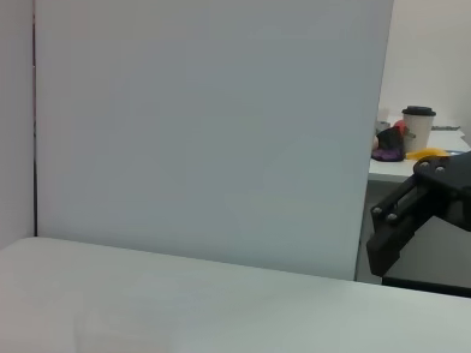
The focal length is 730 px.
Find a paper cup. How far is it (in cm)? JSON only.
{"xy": [418, 126], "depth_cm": 192.5}
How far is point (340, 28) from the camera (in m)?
0.769
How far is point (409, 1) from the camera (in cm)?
249.5
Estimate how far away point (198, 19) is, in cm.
79.1
